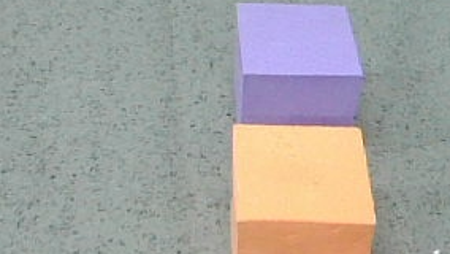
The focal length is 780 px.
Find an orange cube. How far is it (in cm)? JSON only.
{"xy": [305, 219], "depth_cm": 31.8}
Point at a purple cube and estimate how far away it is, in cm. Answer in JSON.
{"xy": [297, 57], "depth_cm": 39.2}
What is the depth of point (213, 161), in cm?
42.2
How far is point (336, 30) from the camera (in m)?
0.410
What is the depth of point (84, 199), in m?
0.395
